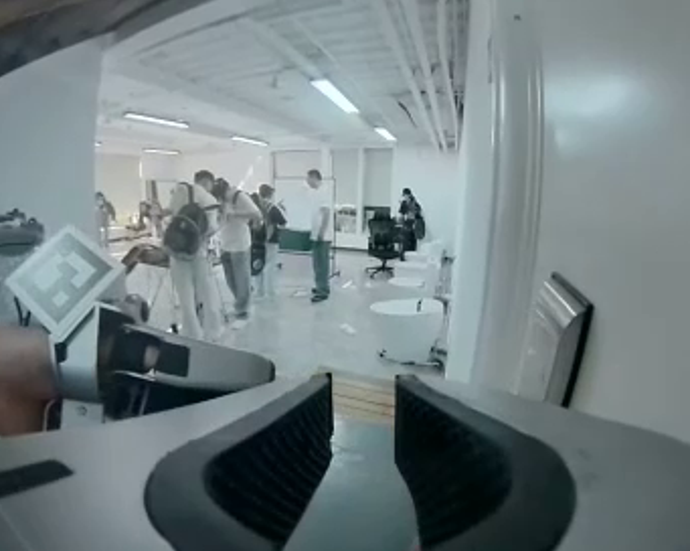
From this vantage point, how far off is the surface at column 270, row 45?
2.23 meters, roughly.

From where this photo was taken, how far away is the surface at column 286, row 278?
4.84 meters.

Judging from the image, how far is the surface at column 286, row 278 from the surface at column 324, row 86?
Roughly 3.01 meters in a straight line.

between the surface at column 369, row 199 and the surface at column 442, row 331 which is further from camera
The surface at column 369, row 199 is the more distant one.

Please tell me the depth of the surface at column 573, row 242 as seen from the camera.
Close to 0.16 meters.

The surface at column 92, row 104 and the surface at column 324, row 86: which one is nearer to the camera?
The surface at column 92, row 104 is closer to the camera.

